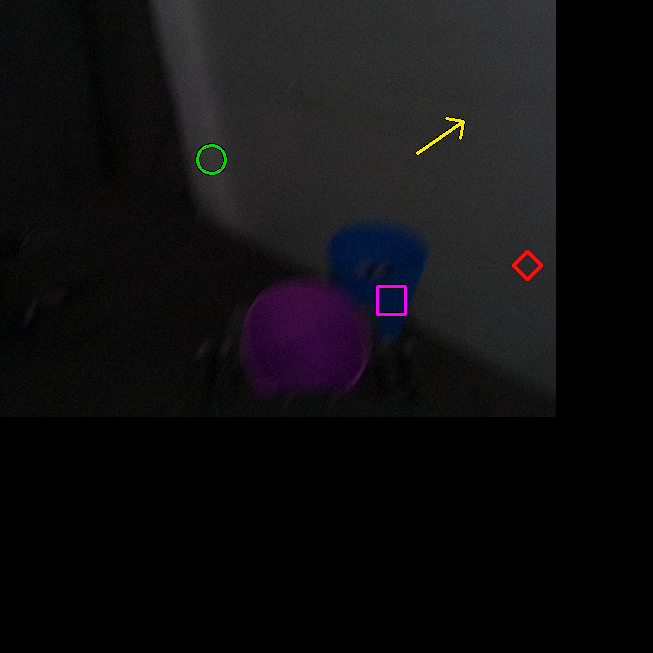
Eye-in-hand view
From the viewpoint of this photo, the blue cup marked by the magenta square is 8.1 inches away.
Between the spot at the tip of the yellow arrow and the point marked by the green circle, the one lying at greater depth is the point marked by the green circle.
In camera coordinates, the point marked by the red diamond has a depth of 20.8 inches.
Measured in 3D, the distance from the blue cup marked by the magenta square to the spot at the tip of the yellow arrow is 16.5 inches.
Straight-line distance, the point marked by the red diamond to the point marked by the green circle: 32.9 inches.
